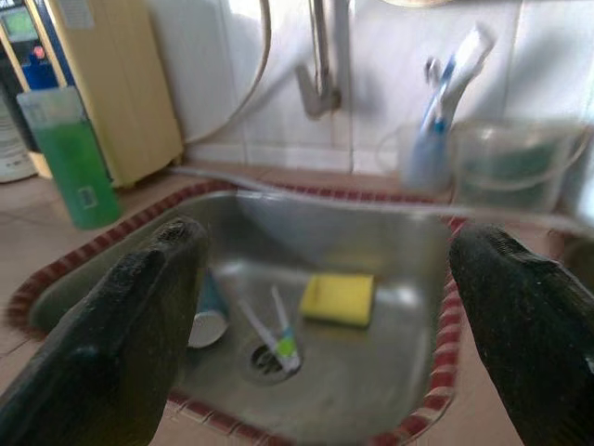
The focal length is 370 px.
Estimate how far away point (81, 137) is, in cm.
44.4
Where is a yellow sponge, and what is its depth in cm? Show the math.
Position in the image: (335, 297)
Edge pixels: (305, 293), (371, 301)
Size in the image = √((371 − 305)² + (301 − 293)²) = 66 px
True size ≈ 9.3 cm
Distance = focal length × true size ÷ size in the image = 370 × 9.3 ÷ 66 = 52.1 cm
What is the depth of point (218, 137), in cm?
64.8
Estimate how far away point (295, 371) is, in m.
0.450
